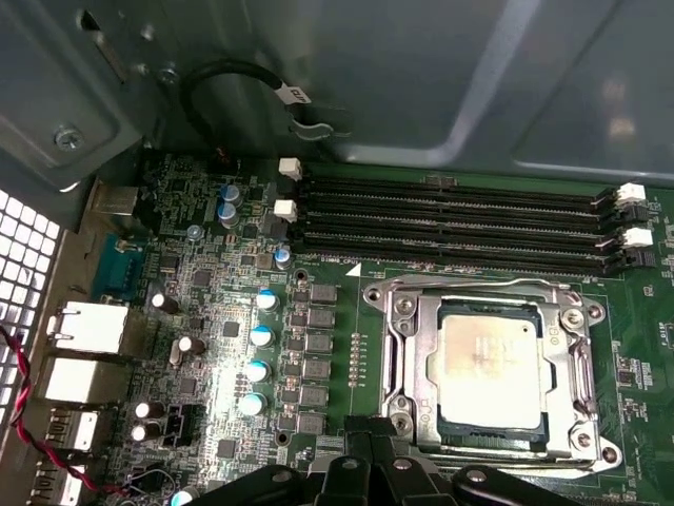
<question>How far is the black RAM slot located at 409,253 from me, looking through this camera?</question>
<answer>18.3cm</answer>
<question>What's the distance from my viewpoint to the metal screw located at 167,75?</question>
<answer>15.0cm</answer>
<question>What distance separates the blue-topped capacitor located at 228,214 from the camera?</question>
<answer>18.2cm</answer>
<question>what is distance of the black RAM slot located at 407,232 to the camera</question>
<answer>18.5cm</answer>
